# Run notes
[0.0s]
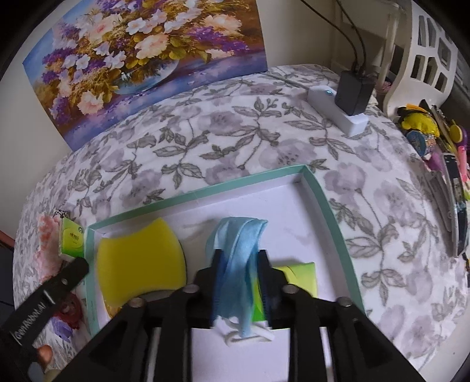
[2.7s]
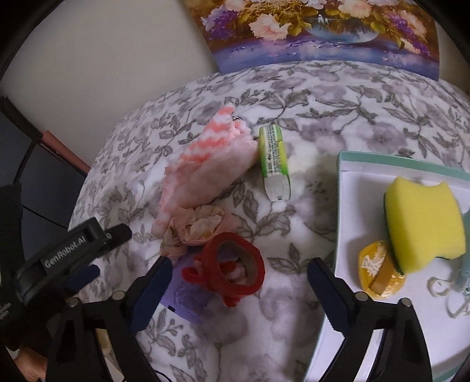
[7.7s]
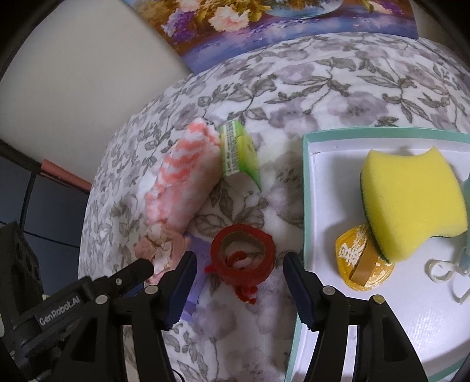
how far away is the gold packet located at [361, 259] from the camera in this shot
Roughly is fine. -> 4 inches
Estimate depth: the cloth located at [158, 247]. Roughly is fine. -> 7 inches
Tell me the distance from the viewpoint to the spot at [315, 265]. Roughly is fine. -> 5 inches
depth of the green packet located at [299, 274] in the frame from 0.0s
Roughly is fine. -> 5 inches
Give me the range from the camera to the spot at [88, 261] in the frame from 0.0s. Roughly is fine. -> 7 inches
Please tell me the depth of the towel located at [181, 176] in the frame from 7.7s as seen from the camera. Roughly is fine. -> 7 inches
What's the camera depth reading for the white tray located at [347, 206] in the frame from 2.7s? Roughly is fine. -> 6 inches
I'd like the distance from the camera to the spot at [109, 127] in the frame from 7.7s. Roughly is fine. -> 23 inches
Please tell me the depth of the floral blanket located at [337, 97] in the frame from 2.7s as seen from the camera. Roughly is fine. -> 8 inches
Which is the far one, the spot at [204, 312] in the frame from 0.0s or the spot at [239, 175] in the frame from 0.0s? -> the spot at [239, 175] in the frame from 0.0s
